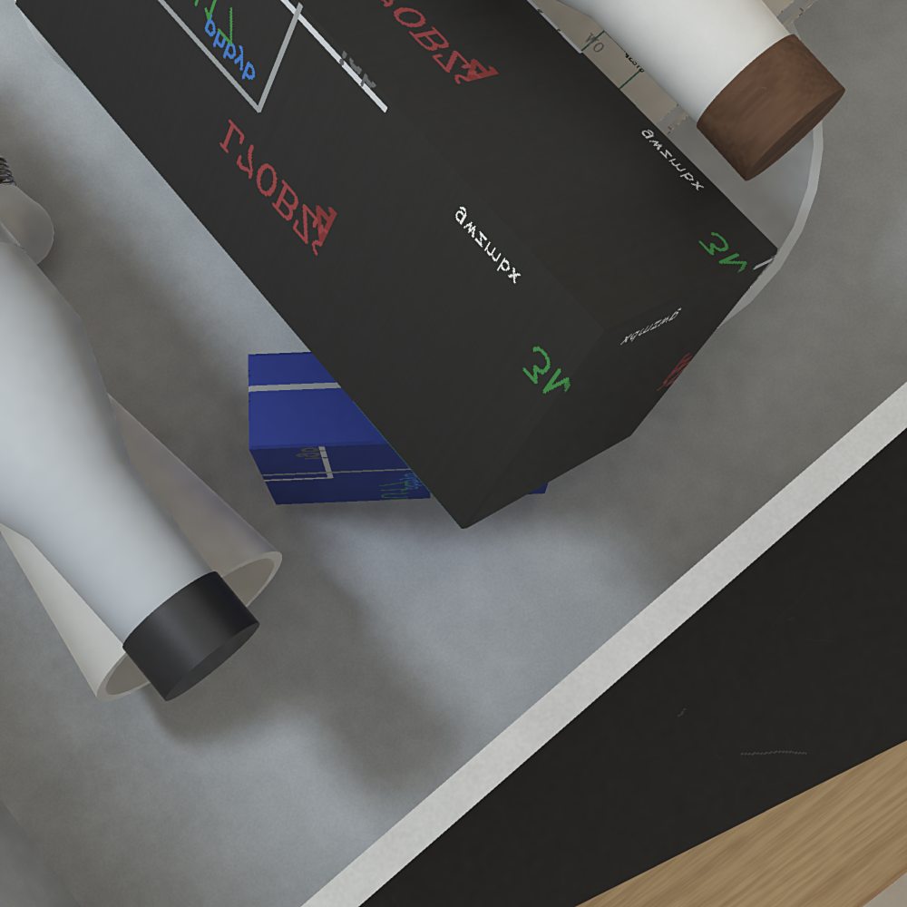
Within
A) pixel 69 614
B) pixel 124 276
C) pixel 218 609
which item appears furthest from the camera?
pixel 124 276

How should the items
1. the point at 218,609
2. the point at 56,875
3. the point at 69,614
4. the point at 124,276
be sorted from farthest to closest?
the point at 124,276 → the point at 56,875 → the point at 69,614 → the point at 218,609

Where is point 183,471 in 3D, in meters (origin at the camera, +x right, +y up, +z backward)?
(-0.077, -0.005, -0.412)

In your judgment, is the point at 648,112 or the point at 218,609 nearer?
the point at 218,609

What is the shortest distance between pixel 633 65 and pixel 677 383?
0.104 meters

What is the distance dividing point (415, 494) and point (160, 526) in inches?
4.31

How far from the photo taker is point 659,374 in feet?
1.158

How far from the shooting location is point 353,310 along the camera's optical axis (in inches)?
13.48

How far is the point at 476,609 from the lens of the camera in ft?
1.469

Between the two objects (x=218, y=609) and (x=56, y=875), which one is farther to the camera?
(x=56, y=875)

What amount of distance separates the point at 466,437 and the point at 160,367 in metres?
0.168

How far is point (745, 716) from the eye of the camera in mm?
444

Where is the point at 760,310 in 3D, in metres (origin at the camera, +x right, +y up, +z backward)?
(0.101, 0.047, -0.474)

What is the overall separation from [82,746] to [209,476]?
0.299 feet

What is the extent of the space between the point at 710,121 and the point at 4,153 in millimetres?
261

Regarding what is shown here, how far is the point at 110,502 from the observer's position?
0.355 m

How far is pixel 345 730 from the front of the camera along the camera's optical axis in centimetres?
43.8

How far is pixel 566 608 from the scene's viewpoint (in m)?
0.448

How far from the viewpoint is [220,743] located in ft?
1.432

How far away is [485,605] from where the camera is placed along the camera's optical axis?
44.8cm

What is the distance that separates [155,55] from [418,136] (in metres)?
0.090

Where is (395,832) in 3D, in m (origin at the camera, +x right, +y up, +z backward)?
(-0.009, -0.058, -0.221)
